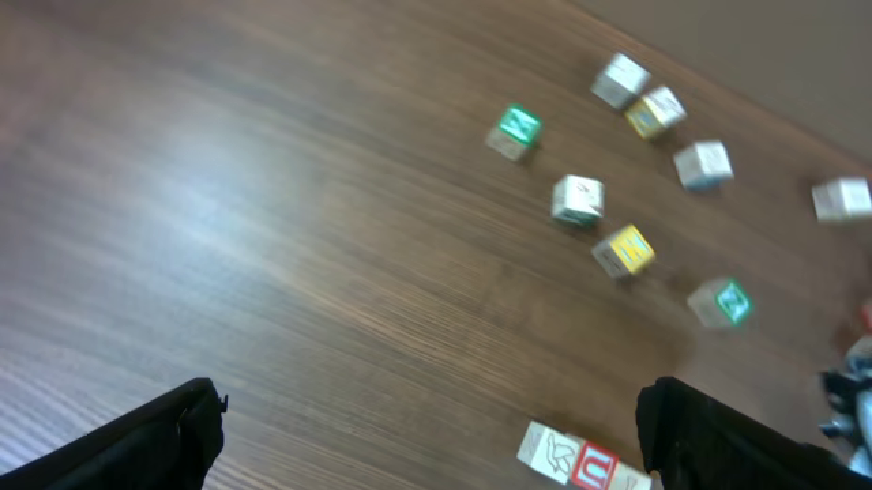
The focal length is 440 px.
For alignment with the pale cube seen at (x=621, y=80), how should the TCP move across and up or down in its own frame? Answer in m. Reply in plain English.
The in-plane displacement from the gripper axis to the pale cube seen at (x=621, y=80) amounts to 0.169 m to the right and 0.031 m up.
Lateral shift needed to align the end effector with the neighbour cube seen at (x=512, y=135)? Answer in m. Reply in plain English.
In the left-right direction, the neighbour cube seen at (x=512, y=135) is displaced from the claw by 0.064 m to the right.
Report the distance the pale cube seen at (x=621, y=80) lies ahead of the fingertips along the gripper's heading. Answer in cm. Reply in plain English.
To be level with the pale cube seen at (x=621, y=80), the gripper must still advance 35.7 cm.
